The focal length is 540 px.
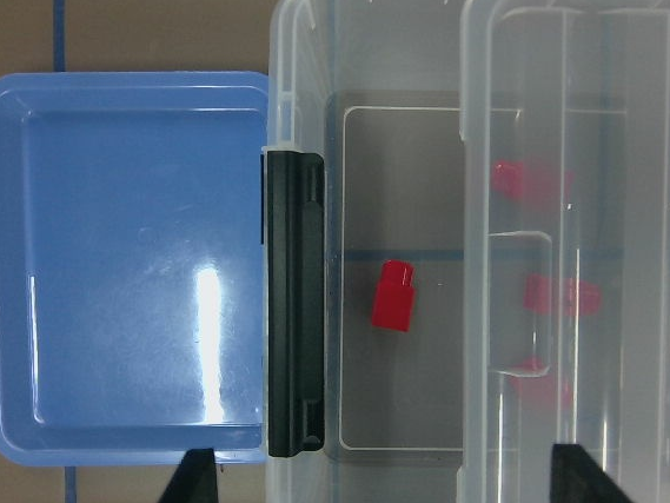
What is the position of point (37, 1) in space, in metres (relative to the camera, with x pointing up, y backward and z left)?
(0.217, -0.475, 0.259)

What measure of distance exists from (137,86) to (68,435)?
0.311m

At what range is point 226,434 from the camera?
486 millimetres

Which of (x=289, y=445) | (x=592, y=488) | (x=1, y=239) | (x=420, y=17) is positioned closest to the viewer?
(x=592, y=488)

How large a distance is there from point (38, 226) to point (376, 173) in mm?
301

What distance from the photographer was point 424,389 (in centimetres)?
49.1

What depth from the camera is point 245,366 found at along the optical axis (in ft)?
1.601

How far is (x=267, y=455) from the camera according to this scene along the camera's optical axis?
32.5 centimetres

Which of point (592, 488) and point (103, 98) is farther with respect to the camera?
point (103, 98)

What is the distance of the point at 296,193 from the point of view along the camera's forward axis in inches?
12.31

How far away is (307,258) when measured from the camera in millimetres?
318

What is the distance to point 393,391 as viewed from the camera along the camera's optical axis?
491 mm

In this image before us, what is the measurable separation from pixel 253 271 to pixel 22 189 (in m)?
0.213

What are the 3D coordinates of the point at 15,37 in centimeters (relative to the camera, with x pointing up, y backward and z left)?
(18.7, -47.6, 27.8)

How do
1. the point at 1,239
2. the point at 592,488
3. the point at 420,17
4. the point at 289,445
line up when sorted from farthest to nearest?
the point at 1,239, the point at 420,17, the point at 289,445, the point at 592,488

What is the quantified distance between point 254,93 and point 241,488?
1.144ft

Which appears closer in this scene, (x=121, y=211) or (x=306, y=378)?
(x=306, y=378)

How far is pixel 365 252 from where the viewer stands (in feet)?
1.592

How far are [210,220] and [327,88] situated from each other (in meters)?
0.153

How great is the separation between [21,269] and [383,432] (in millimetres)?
351

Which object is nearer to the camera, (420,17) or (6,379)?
(420,17)

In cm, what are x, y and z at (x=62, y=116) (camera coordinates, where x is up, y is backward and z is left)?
(11.8, -47.6, 23.6)

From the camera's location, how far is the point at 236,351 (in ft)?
1.598
